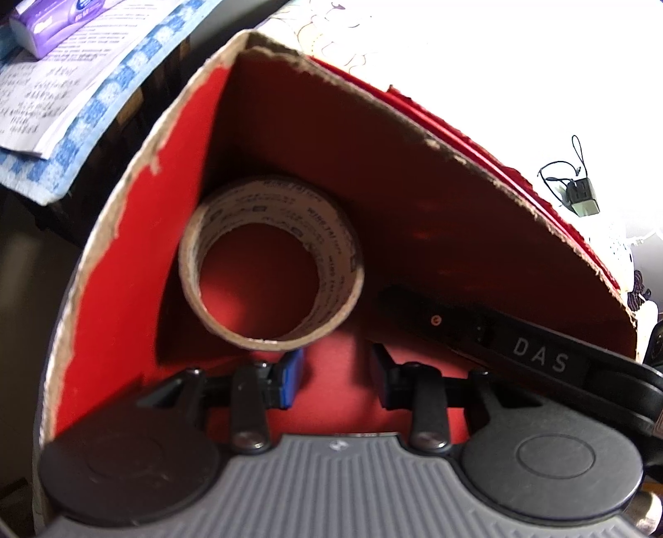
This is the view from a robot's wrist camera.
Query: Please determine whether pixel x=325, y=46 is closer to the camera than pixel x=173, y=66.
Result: yes
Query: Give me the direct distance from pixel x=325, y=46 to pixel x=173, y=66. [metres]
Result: approximately 0.315 m
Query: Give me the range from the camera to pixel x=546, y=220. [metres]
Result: approximately 0.108 m
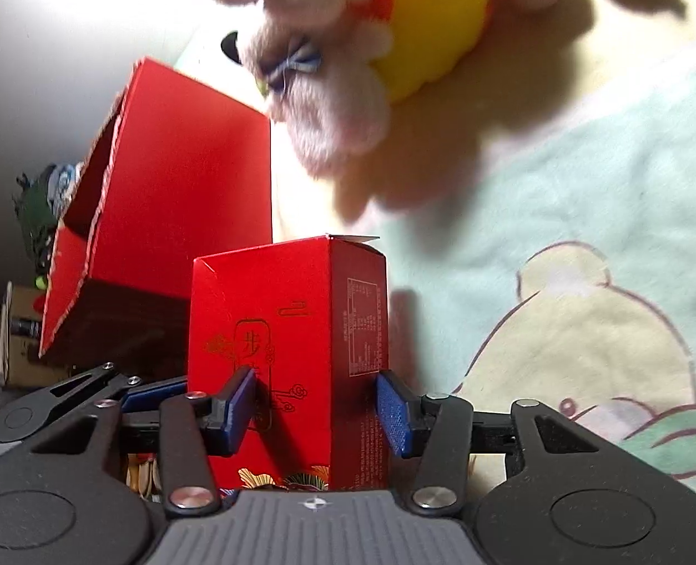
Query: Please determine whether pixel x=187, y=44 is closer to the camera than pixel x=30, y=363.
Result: yes
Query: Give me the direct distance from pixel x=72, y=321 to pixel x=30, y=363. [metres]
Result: approximately 1.280 m
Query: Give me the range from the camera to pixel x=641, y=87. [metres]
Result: approximately 0.130 m
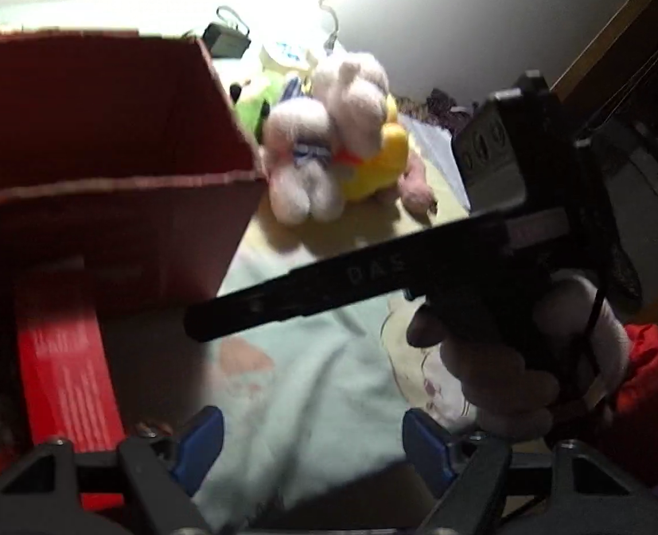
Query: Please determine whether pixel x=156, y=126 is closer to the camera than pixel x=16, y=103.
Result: no
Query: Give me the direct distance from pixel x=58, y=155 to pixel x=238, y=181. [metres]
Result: approximately 0.241 m
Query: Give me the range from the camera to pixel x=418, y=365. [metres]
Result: approximately 0.392 m
